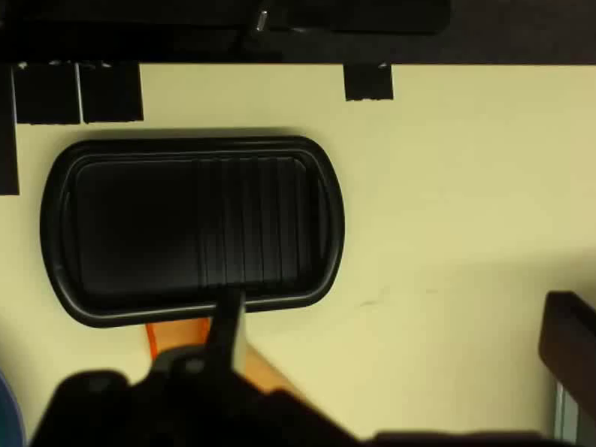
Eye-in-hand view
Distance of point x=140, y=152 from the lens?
The camera is 0.468 m from point x=140, y=152.
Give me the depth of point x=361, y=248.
0.541 m.
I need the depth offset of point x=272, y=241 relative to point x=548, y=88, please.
Something like -0.085 m.
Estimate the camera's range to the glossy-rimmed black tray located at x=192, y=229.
Around 0.486 m.
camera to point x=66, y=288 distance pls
That's 0.448 m.
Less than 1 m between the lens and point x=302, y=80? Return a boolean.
true
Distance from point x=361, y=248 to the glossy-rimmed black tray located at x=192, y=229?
roughly 0.167 m
